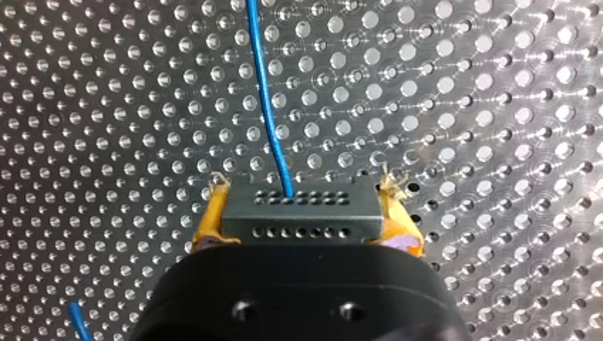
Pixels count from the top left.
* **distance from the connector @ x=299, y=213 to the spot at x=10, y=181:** 340 millimeters
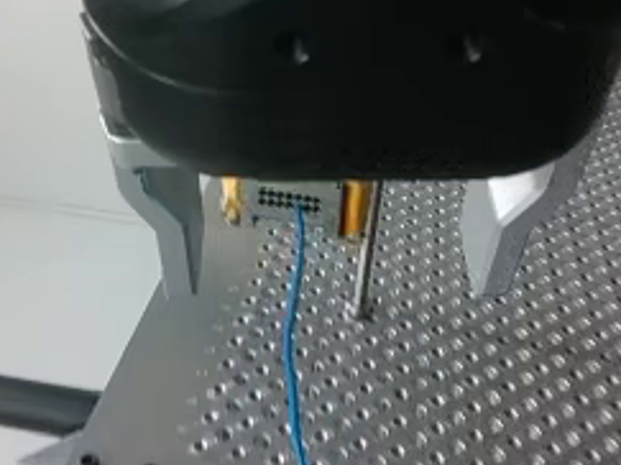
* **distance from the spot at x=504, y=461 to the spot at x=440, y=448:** 33 millimeters
